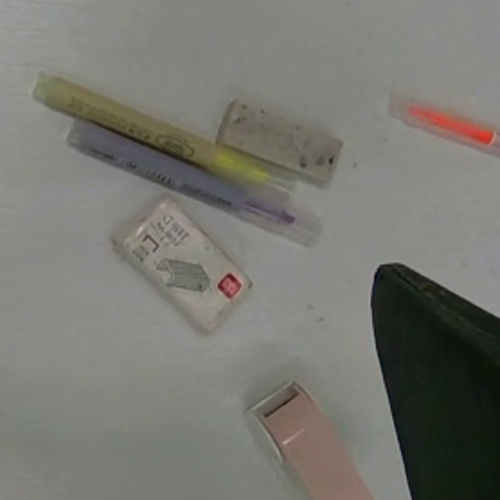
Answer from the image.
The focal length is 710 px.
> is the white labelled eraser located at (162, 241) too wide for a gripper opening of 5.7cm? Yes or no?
no
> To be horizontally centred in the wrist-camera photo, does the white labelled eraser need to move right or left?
right
